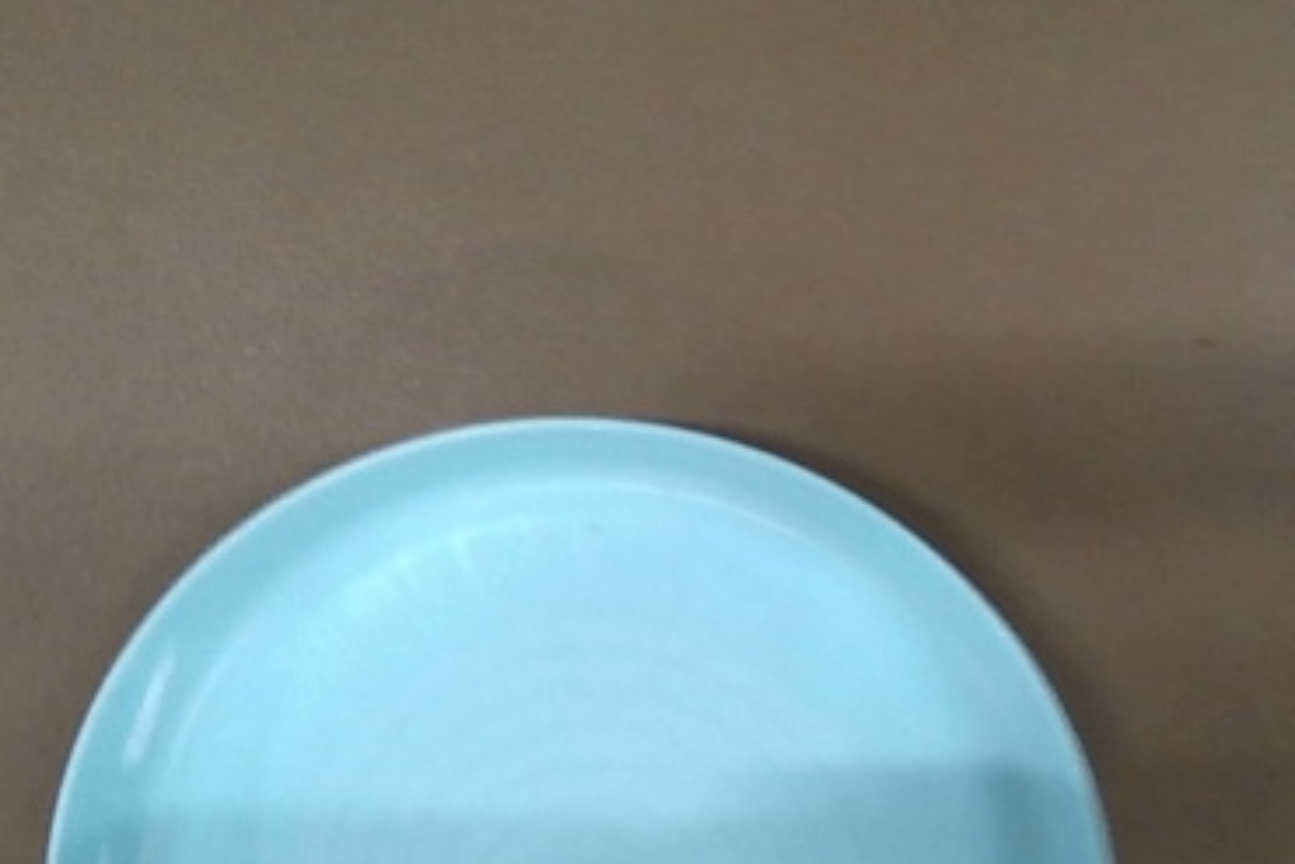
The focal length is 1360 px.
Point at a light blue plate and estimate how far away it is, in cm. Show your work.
Pixel: (523, 687)
Edges: (51, 860), (1047, 686)
Size in pixels = √((1047 − 51)² + (860 − 686)²) = 1011 px
True size ≈ 17.3 cm
Depth = focal length × true size ÷ size in pixels = 1360 × 17.3 ÷ 1011 = 23.3 cm
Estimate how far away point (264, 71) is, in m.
0.228
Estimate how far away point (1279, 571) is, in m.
0.251
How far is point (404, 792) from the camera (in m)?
0.244
